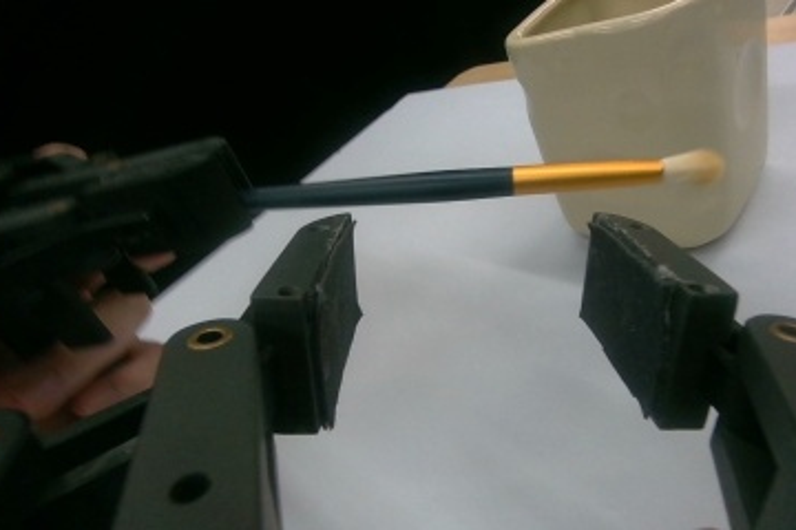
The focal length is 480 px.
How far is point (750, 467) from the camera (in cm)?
6.8
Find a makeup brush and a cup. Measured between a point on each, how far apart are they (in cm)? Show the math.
Makeup brush: pixel (567, 179), depth ≈ 11.9 cm
Cup: pixel (642, 71), depth ≈ 16.7 cm
Difference across the image ≈ 6.1 cm
Depth difference = 16.7 − 11.9 = 4.8 cm
Total distance = √(difference across the image² + depth difference²) = √(6.1² + 4.8²) = 7.8 cm
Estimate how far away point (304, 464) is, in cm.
22.2
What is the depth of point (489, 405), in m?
0.20
